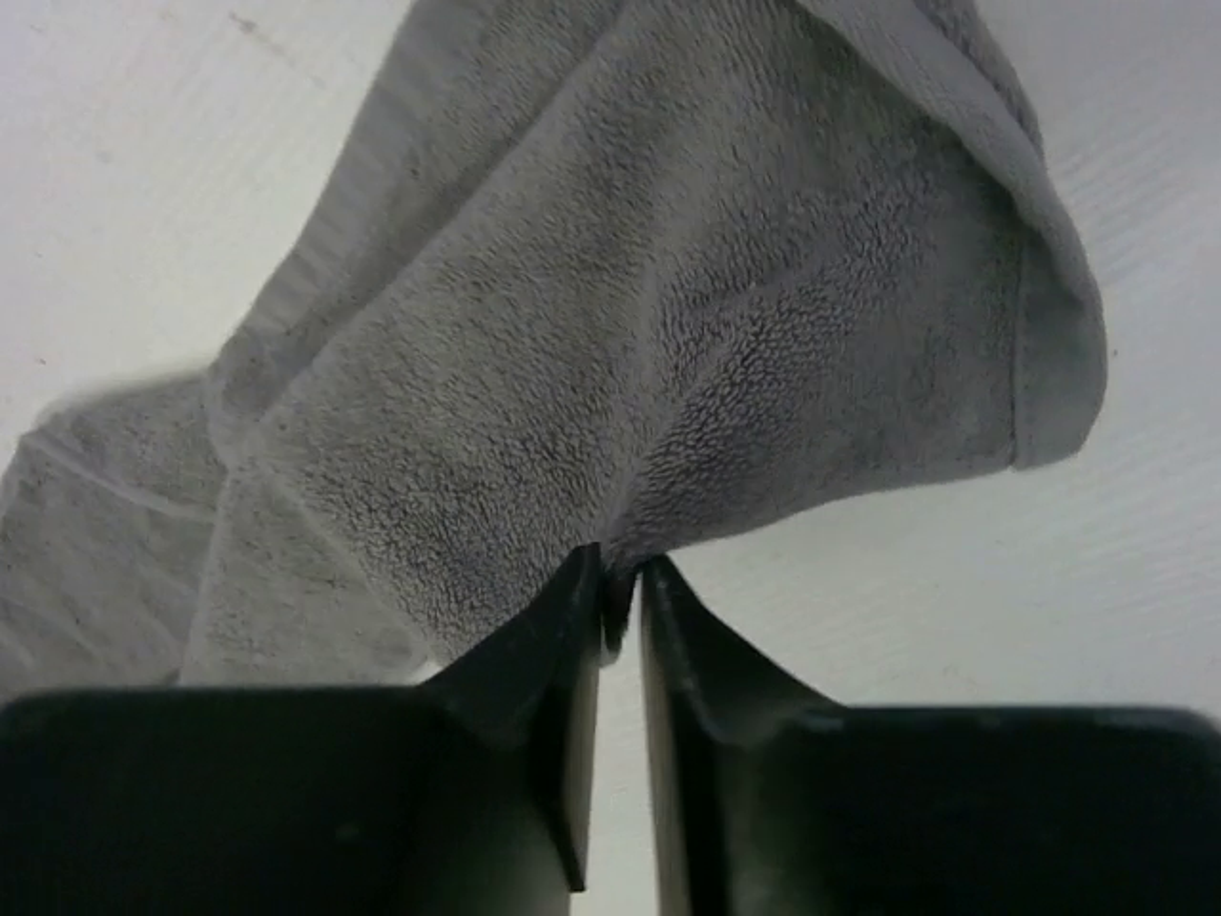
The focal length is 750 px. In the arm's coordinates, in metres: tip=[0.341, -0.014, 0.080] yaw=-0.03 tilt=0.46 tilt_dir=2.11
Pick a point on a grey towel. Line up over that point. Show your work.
Grey towel: pixel (645, 277)
Spot straight below the gripper: (618, 560)
Offset right in the picture ≈ -0.005 m, after correcting for the viewing angle (in raw pixels, the point is right of the landing spot)
Offset up in the picture ≈ 0.045 m
Picture right, in the arm's axes = (cos(yaw), sin(yaw)) = (cos(-0.03), sin(-0.03)) = (1.000, -0.030)
Picture up, in the arm's axes = (-sin(yaw), cos(yaw)) = (0.030, 1.000)
Move = offset right × picture right + offset up × picture up = -0.005 × (1.000, -0.030) + 0.045 × (0.030, 1.000) = (-0.004, 0.045) m
Goal = tip + move = (0.341, -0.014) + (-0.004, 0.045) = (0.337, 0.031) m
Length of the move = √((-0.004)² + 0.045²) = 0.045 m
Lined up already (within 0.02 m)? 0.045 ≥ 0.02, so no
